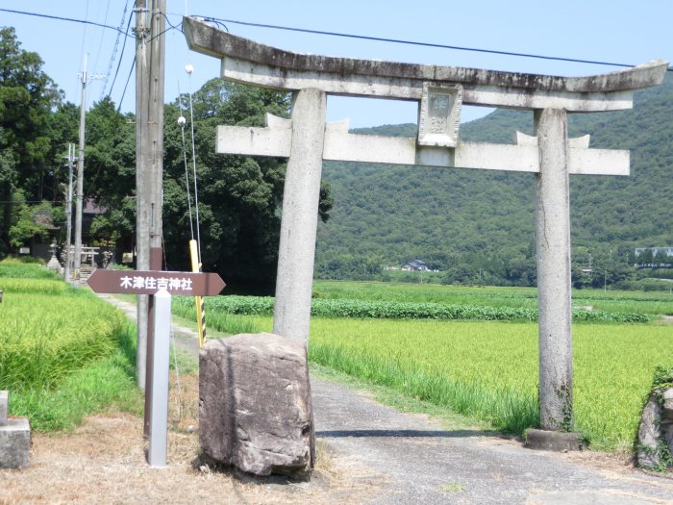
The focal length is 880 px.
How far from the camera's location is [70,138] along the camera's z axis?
65.1 meters

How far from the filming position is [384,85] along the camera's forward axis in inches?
363

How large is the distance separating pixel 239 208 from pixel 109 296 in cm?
906

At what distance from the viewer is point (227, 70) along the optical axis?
340 inches

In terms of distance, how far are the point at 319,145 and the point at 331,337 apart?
18314 millimetres

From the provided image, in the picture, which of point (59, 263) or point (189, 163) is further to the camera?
point (59, 263)

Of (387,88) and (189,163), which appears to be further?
(189,163)

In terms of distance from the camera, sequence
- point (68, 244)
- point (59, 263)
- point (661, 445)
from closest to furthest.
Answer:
point (661, 445)
point (68, 244)
point (59, 263)

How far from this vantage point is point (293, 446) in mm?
6914

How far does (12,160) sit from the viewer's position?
55750 mm

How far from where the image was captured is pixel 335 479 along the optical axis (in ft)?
24.5

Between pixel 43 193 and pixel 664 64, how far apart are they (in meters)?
61.4

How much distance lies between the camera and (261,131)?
8.80 metres

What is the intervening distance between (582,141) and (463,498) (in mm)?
4683

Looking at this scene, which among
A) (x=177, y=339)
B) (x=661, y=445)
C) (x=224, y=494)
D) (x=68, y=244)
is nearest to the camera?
(x=224, y=494)

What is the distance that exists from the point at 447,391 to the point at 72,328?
5815mm

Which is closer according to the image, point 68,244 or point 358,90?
point 358,90

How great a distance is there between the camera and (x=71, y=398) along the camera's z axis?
9.70 meters

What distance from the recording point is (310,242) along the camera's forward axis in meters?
8.89

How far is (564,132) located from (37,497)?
21.3 feet

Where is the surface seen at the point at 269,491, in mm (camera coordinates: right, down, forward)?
(-518, 1849, 6855)

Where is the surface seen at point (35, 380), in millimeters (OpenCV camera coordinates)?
(-3585, 1521, 10516)

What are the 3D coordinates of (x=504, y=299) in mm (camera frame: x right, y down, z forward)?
(9832, 2761, 51812)
